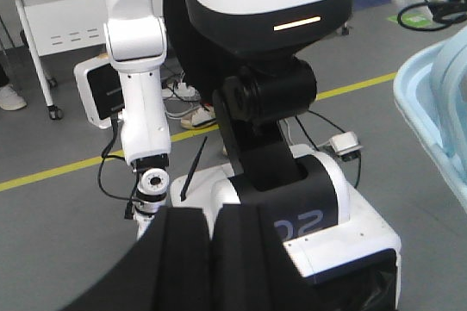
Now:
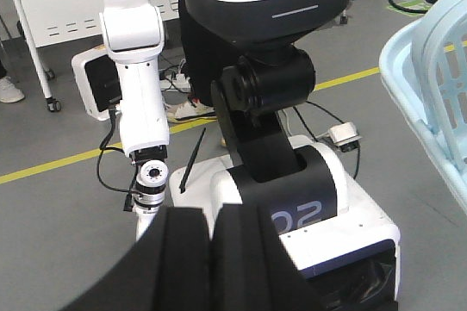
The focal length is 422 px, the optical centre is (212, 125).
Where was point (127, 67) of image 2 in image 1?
[129, 76]
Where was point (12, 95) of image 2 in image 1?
[14, 102]
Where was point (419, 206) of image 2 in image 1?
[419, 216]
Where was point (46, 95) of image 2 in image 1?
[48, 103]
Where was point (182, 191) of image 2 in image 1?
[182, 199]
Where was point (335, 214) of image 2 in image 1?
[336, 223]
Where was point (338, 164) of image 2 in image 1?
[339, 173]
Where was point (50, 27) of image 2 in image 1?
[53, 36]
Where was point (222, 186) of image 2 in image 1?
[223, 194]
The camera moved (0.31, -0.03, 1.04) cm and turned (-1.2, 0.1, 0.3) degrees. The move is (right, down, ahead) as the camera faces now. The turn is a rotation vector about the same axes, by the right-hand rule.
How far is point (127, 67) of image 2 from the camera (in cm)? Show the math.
Same point in image 1: (129, 76)
Lens distortion: small
Corrected for the turn = (129, 76) rotated by (1.2, -0.1, -0.3) degrees = (128, 67)
Disparity in x = 128 − 127 = 1 px, too small to triangulate
Depth ≈ 71.9 cm
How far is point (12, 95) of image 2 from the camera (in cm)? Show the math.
Same point in image 1: (14, 102)
Lens distortion: small
Corrected for the turn = (14, 102) rotated by (1.2, -0.1, -0.3) degrees = (13, 94)
Disparity in x = 13 − 12 = 1 px, too small to triangulate
Depth ≈ 255.2 cm
